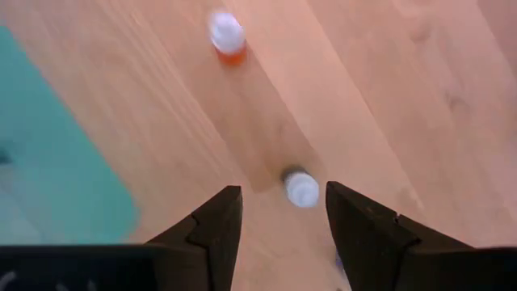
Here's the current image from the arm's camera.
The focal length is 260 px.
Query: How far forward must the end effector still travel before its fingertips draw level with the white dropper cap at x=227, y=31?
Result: 53 millimetres
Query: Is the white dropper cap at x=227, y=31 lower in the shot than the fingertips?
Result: nope
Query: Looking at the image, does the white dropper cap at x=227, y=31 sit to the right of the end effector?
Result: nope
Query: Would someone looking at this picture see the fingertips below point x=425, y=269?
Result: nope
